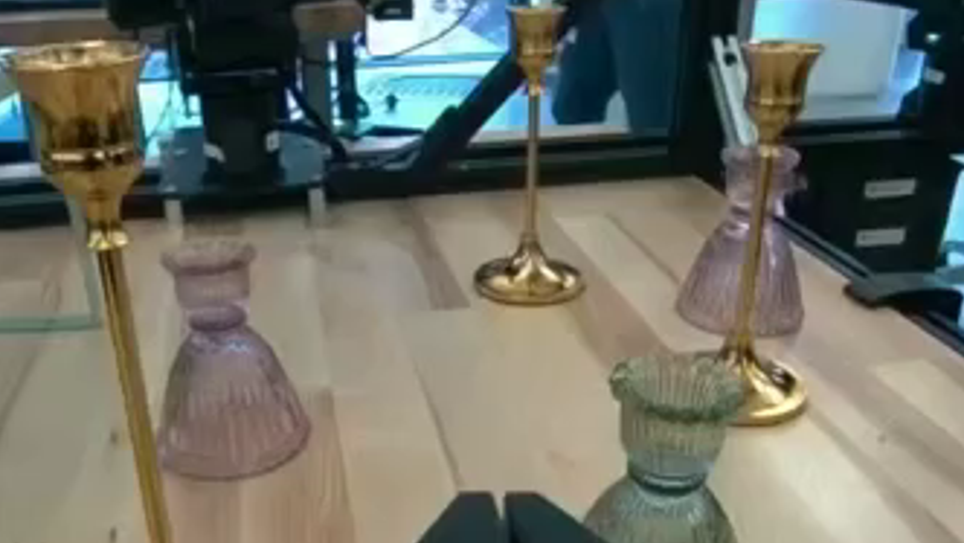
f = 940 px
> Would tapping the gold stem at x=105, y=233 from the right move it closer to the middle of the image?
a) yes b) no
b
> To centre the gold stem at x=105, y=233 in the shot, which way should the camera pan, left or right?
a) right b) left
b
